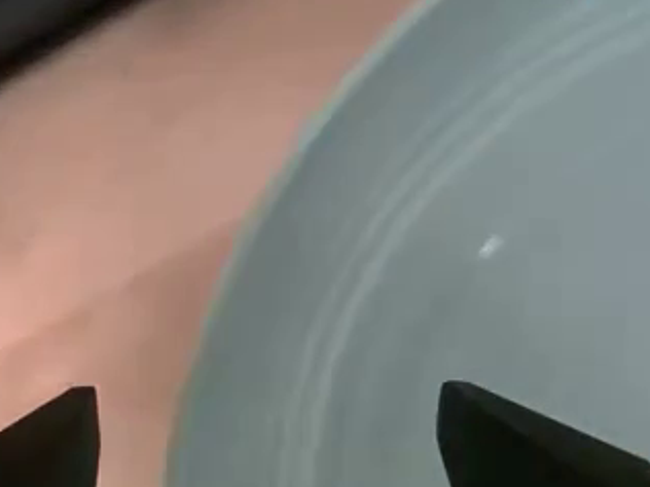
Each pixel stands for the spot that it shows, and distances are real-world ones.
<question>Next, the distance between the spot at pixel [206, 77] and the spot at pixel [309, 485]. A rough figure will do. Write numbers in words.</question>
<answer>ten centimetres</answer>
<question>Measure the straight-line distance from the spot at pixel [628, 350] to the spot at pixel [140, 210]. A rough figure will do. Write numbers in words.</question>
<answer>eleven centimetres</answer>
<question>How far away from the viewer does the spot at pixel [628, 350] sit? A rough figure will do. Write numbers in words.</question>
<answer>sixteen centimetres</answer>
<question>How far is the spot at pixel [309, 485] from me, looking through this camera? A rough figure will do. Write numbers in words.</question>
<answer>fifteen centimetres</answer>
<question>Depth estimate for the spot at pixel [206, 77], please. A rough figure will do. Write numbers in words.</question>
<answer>fifteen centimetres</answer>
